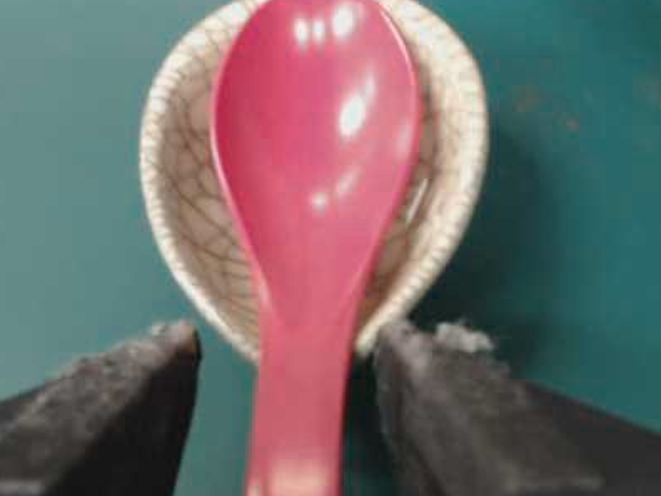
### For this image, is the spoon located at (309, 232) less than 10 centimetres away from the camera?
no

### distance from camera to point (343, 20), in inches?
around 8.3 inches

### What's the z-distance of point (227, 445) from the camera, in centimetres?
around 19.2 centimetres

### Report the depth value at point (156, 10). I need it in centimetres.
around 26.5 centimetres

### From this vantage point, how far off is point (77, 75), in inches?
around 9.9 inches

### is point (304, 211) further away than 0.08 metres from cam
yes

